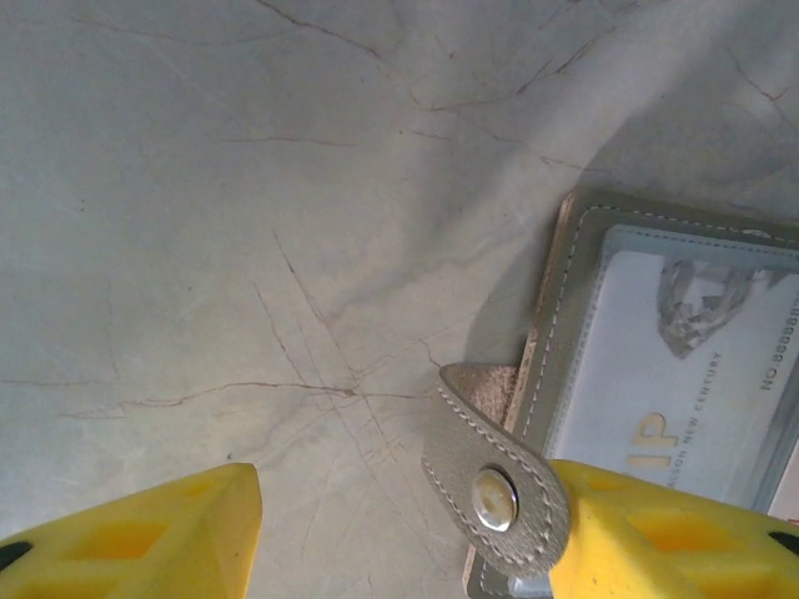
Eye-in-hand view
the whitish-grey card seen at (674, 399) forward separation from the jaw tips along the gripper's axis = 0.9 in.
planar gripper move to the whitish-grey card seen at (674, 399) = 2.5 in right, 0.1 in up.
